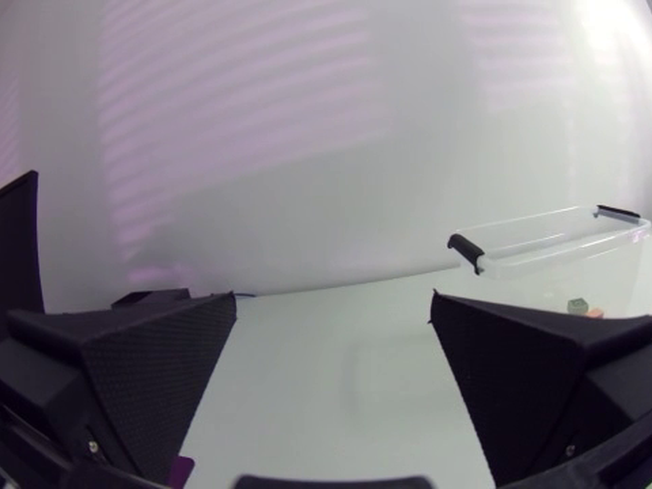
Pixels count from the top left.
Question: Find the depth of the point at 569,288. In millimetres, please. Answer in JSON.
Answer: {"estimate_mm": 480}

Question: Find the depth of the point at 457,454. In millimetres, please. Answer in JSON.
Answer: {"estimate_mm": 244}

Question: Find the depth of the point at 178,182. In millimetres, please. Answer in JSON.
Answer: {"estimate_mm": 803}

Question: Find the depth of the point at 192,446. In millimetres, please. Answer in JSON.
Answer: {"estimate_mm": 310}

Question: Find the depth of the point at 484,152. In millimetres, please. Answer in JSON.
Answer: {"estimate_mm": 701}

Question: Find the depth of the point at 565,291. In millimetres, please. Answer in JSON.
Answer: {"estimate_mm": 474}

